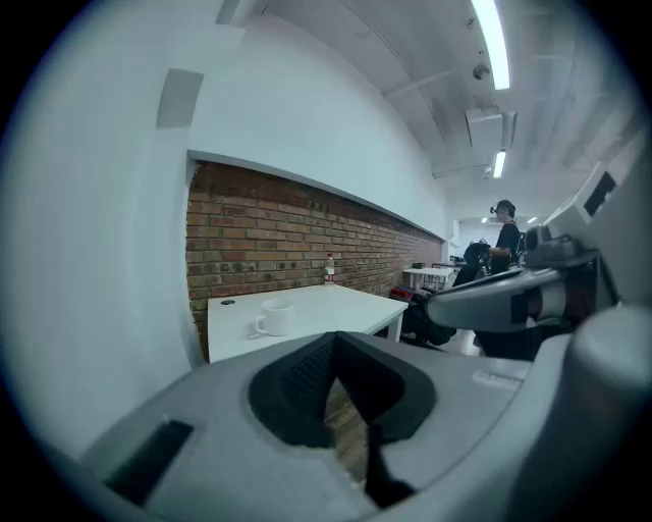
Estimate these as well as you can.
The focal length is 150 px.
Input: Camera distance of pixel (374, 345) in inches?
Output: 3.4 in
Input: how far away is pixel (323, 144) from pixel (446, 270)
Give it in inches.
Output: 101.3 in
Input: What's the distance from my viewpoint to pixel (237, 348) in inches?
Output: 13.6 in
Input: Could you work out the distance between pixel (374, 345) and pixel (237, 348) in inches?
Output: 16.5 in
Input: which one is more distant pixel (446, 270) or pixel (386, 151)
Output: pixel (446, 270)
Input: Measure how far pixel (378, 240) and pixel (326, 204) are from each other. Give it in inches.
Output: 29.7 in
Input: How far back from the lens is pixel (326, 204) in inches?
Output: 43.9 in
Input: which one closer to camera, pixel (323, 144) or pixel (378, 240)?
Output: pixel (323, 144)
